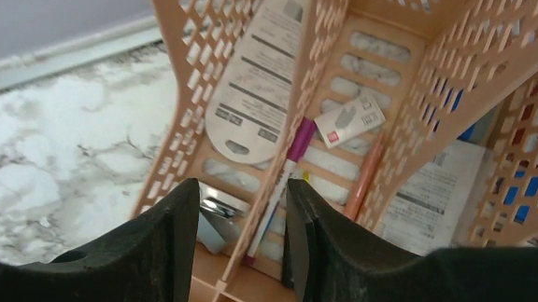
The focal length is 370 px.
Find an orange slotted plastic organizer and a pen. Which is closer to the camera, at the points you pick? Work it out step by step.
Orange slotted plastic organizer: at (429, 13), depth ≈ 29.3 cm
Pen: at (306, 130), depth ≈ 33.1 cm
Comparison: 29.3 < 33.1
Answer: orange slotted plastic organizer
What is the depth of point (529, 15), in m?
0.148
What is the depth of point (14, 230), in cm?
37.0
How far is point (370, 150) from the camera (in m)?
0.328
